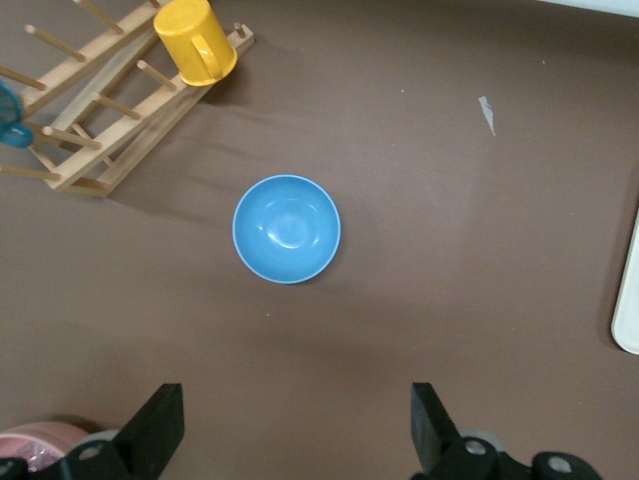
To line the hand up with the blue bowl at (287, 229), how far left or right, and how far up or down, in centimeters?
3.8 cm to the left and 5.1 cm up
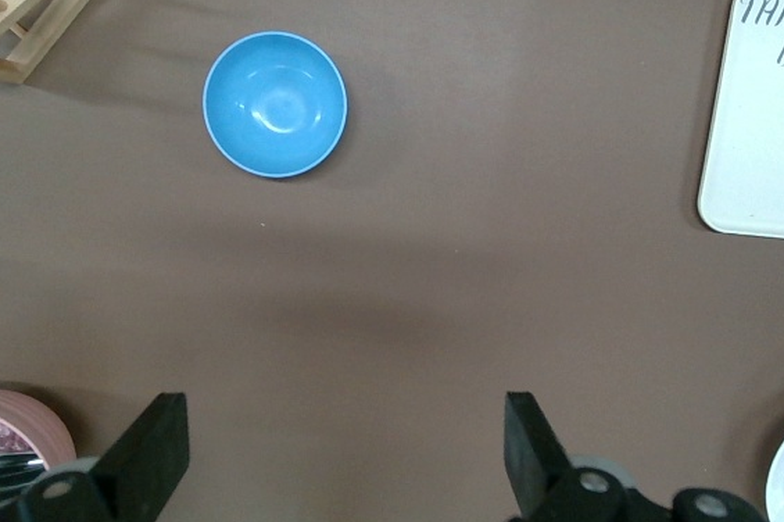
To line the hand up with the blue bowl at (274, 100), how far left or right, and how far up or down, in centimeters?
9.9 cm to the left and 12.9 cm up
